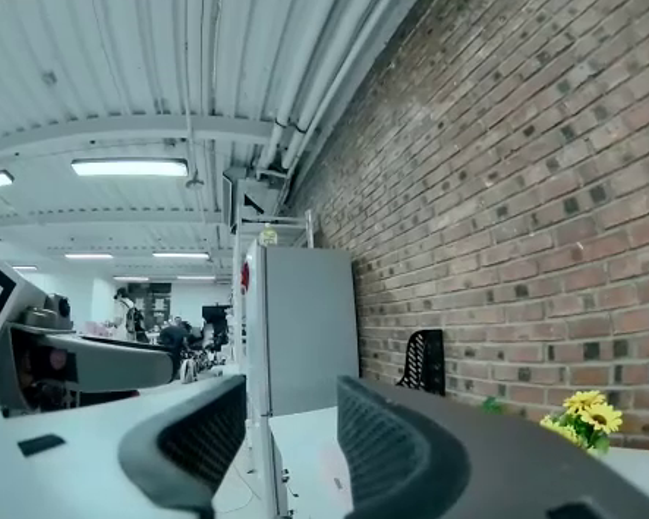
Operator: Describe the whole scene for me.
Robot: This is a large indoor workspace with a white corrugated ceiling, pipes and bright strip lights. A tall grey cabinet that looks like a fridge stands beside a wall on the right, with yellow flowers near the right edge. Desks and assorted equipment fill the background on the left, and the dark gripper fingers show at the bottom.
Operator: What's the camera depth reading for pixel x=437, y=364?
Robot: 29.0 inches.
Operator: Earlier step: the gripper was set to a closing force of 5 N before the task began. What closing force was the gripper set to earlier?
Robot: The gripper was set to a closing force of 5 N.
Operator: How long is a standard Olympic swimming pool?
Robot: A standard Olympic swimming pool is 50 metres long.
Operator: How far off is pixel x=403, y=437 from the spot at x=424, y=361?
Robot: 33.7 inches.
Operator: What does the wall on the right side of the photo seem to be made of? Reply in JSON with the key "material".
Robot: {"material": "brick"}
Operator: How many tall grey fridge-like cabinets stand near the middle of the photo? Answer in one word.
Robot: One
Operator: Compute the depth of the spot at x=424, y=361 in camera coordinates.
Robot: 30.4 inches.
